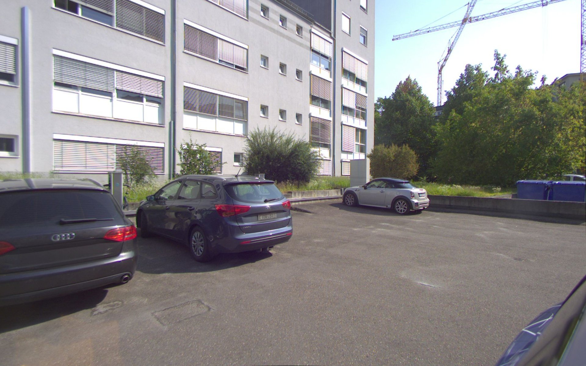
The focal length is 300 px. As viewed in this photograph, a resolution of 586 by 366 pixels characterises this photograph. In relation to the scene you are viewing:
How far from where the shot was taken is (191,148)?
43.9ft

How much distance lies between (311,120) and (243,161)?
9687mm

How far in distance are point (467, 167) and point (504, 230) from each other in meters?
12.7

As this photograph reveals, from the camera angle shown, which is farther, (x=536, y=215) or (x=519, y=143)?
(x=519, y=143)

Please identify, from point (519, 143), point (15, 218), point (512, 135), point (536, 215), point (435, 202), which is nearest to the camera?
point (15, 218)

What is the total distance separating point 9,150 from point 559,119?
2599 cm

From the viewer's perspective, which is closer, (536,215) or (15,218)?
(15,218)

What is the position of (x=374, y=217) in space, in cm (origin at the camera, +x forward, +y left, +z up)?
(1080, -303, -129)

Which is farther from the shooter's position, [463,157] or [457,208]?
[463,157]

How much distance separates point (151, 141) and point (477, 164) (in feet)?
65.0

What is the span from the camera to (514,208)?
11206mm

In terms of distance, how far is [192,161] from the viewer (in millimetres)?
13842

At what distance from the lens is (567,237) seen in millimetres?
7378

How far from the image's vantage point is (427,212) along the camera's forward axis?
12118 mm

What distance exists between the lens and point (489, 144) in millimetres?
18636

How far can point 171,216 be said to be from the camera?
610 centimetres

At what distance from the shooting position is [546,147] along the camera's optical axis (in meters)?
18.3

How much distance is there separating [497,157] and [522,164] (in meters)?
2.27

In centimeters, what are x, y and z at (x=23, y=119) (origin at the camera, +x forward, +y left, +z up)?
(1075, 942, 205)

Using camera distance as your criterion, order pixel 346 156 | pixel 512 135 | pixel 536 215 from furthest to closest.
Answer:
pixel 346 156
pixel 512 135
pixel 536 215

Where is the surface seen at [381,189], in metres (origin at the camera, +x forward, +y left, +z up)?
(12.55, -3.82, -0.39)

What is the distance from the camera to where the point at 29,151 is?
35.5ft

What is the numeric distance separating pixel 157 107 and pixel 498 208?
15.2m
